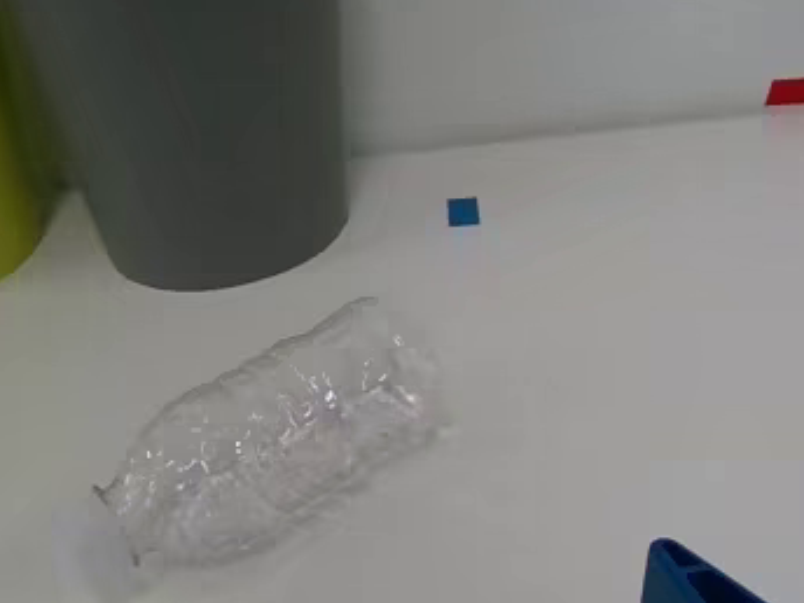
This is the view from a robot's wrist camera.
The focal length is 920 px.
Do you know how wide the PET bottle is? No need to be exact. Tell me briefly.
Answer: Measured across, the PET bottle comes to 0.07 metres.
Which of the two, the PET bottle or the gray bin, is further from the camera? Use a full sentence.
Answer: Between the PET bottle and the gray bin, the object deeper in the scene is the gray bin.
